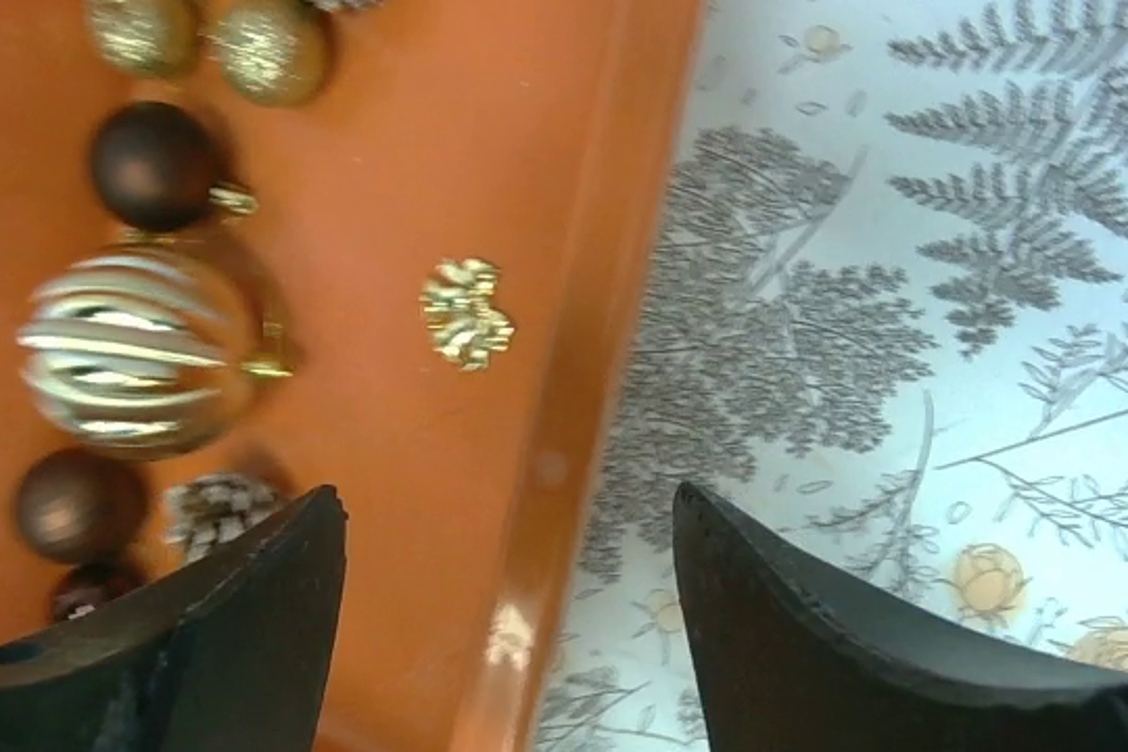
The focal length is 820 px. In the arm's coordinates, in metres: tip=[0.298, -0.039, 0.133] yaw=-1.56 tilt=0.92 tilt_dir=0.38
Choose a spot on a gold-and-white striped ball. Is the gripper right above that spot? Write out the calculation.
Gold-and-white striped ball: at (141, 337)
Where the gripper would land: (543, 496)
Offset right in the picture ≈ -0.154 m
Offset up in the picture ≈ 0.038 m
Picture right, in the arm's axes = (cos(yaw), sin(yaw)) = (cos(-1.56), sin(-1.56)) = (0.011, -1.000)
Picture up, in the arm's axes = (-sin(yaw), cos(yaw)) = (1.000, 0.011)
Move = offset right × picture right + offset up × picture up = -0.154 × (0.011, -1.000) + 0.038 × (1.000, 0.011) = (0.036, 0.154) m
Target = tip + move = (0.298, -0.039) + (0.036, 0.154) = (0.334, 0.115) m
Distance to move = √(0.036² + 0.154²) = 0.158 m
Lined up (within 0.02 m)? 0.158 ≥ 0.02, so no
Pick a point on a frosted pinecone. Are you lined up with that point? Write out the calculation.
Frosted pinecone: at (216, 508)
Where the gripper would land: (543, 496)
Offset right in the picture ≈ -0.153 m
Offset up in the picture ≈ -0.021 m
Picture right, in the arm's axes = (cos(yaw), sin(yaw)) = (cos(-1.56), sin(-1.56)) = (0.011, -1.000)
Picture up, in the arm's axes = (-sin(yaw), cos(yaw)) = (1.000, 0.011)
Move = offset right × picture right + offset up × picture up = -0.153 × (0.011, -1.000) + (-0.021) × (1.000, 0.011) = (-0.023, 0.153) m
Target = tip + move = (0.298, -0.039) + (-0.023, 0.153) = (0.275, 0.114) m
Distance to move = √((-0.023)² + 0.153²) = 0.155 m
Lined up (within 0.02 m)? 0.155 ≥ 0.02, so no
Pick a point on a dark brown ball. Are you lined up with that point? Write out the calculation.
Dark brown ball: at (155, 159)
Where the gripper would land: (543, 496)
Offset right in the picture ≈ -0.174 m
Offset up in the picture ≈ 0.103 m
Picture right, in the arm's axes = (cos(yaw), sin(yaw)) = (cos(-1.56), sin(-1.56)) = (0.011, -1.000)
Picture up, in the arm's axes = (-sin(yaw), cos(yaw)) = (1.000, 0.011)
Move = offset right × picture right + offset up × picture up = -0.174 × (0.011, -1.000) + 0.103 × (1.000, 0.011) = (0.101, 0.175) m
Target = tip + move = (0.298, -0.039) + (0.101, 0.175) = (0.399, 0.136) m
Distance to move = √(0.101² + 0.175²) = 0.202 m
Lined up (within 0.02 m)? 0.202 ≥ 0.02, so no
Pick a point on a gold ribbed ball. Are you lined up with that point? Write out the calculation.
Gold ribbed ball: at (270, 40)
Where the gripper would land: (543, 496)
Offset right in the picture ≈ -0.128 m
Offset up in the picture ≈ 0.138 m
Picture right, in the arm's axes = (cos(yaw), sin(yaw)) = (cos(-1.56), sin(-1.56)) = (0.011, -1.000)
Picture up, in the arm's axes = (-sin(yaw), cos(yaw)) = (1.000, 0.011)
Move = offset right × picture right + offset up × picture up = -0.128 × (0.011, -1.000) + 0.138 × (1.000, 0.011) = (0.137, 0.130) m
Target = tip + move = (0.298, -0.039) + (0.137, 0.130) = (0.435, 0.091) m
Distance to move = √(0.137² + 0.130²) = 0.189 m
Lined up (within 0.02 m)? 0.189 ≥ 0.02, so no
